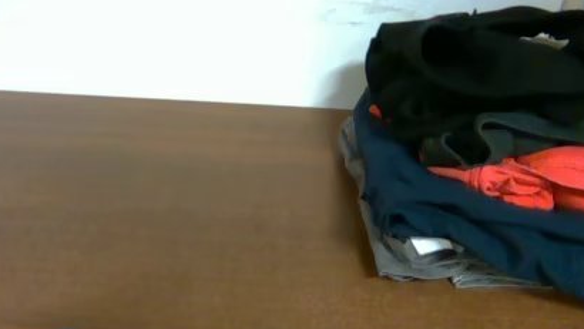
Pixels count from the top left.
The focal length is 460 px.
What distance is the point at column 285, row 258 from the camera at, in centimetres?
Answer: Its depth is about 36.3 centimetres.
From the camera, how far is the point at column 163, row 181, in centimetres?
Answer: The depth is 45.2 centimetres.
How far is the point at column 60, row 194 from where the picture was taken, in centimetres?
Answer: It's roughly 42.4 centimetres from the lens.
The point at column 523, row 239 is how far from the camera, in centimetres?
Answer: Looks like 31.5 centimetres.
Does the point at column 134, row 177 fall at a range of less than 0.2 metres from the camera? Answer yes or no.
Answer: no
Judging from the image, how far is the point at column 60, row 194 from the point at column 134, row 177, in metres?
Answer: I'd say 0.067 metres.
